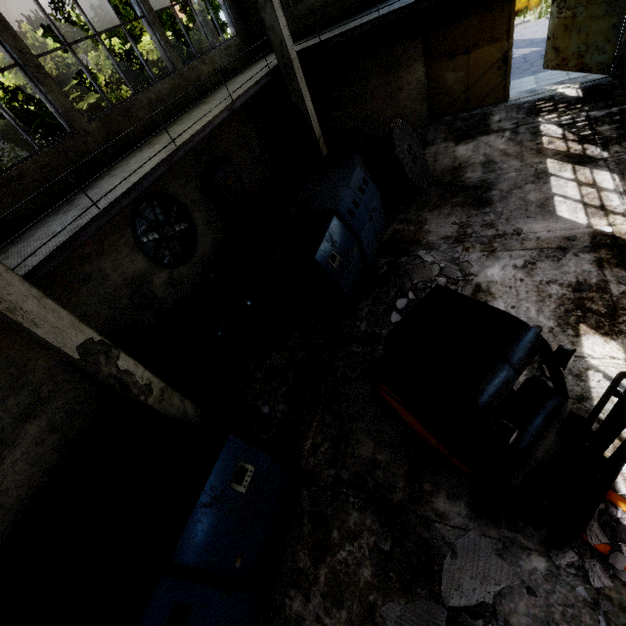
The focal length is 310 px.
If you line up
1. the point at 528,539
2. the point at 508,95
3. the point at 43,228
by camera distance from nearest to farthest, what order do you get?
the point at 528,539
the point at 43,228
the point at 508,95

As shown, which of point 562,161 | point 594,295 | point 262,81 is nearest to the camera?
point 594,295

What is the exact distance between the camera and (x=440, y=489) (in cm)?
449

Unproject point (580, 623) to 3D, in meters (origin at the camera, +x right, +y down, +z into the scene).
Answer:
(2.82, 3.27, 3.30)

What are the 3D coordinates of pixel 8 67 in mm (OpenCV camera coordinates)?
(-5989, -4835, 6152)

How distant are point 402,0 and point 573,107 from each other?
20.2 ft

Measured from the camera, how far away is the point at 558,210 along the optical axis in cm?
718

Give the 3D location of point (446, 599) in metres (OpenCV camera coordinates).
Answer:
(1.60, 3.43, 3.76)

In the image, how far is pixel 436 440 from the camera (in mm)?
4324

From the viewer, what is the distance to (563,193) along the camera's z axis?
294 inches

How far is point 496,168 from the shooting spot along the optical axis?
9.05 meters

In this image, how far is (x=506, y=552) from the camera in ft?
12.6

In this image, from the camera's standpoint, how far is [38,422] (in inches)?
263

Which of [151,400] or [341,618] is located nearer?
[341,618]

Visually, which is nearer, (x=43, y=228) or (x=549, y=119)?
(x=43, y=228)

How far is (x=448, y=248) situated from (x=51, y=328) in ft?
25.7

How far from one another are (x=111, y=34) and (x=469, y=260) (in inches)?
667

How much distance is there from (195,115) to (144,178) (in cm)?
381

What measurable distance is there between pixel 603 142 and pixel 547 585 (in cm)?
1013

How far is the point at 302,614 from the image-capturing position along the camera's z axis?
4.12 meters

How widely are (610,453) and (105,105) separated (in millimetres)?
18713

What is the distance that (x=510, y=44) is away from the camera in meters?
10.4

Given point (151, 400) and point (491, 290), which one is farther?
point (491, 290)
